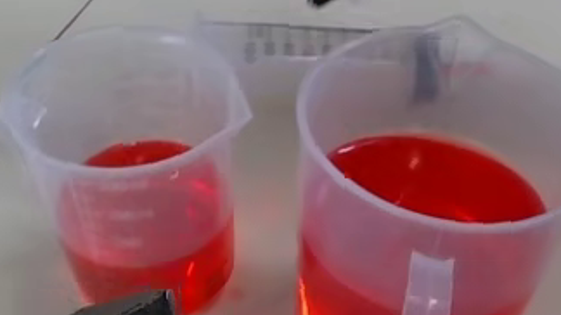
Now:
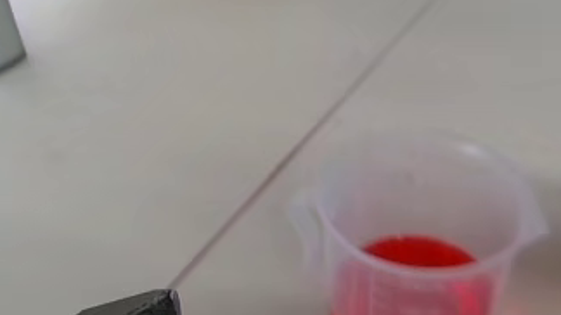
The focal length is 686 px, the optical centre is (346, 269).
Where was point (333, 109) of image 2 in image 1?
[65, 20]
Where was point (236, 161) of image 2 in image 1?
out of view
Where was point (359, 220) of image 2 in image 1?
[68, 135]
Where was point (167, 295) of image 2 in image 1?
on the gripper
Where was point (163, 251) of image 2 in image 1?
out of view
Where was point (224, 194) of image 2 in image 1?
out of view
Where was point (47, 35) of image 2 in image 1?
out of view
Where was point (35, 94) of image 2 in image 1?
out of view
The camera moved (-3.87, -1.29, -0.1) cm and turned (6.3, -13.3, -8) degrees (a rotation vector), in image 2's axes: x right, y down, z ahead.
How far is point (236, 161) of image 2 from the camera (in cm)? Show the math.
Same point in image 1: out of view, so can't triangulate
Depth by eye ≈ 38.0 cm
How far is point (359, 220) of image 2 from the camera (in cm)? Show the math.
Same point in image 1: (68, 135)
Lens distortion: small
Corrected for the turn = (68, 135) rotated by (-6.3, 13.3, 8) degrees = (257, 194)
Parallax in x = 257 - 359 = -102 px
Pixels from centre = 257 - 346 = -89 px
Depth = (focal length · move right - pixels from centre · move ahead) / parallax = (686 · (-3.87) - (-89) · (-0.1)) / (-102) = (-2654.82 - 8.9) / (-102) = -2663.72 / (-102) = 26.1 cm
